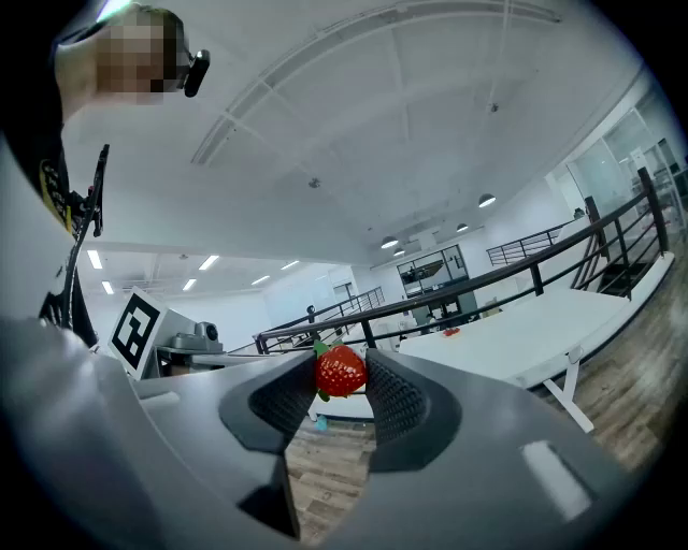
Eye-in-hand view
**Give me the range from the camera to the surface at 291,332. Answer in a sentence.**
It's roughly 168cm from the lens.

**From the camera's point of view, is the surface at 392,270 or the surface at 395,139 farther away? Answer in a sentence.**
The surface at 392,270 is farther.

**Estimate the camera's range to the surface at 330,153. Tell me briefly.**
Looks like 251cm.

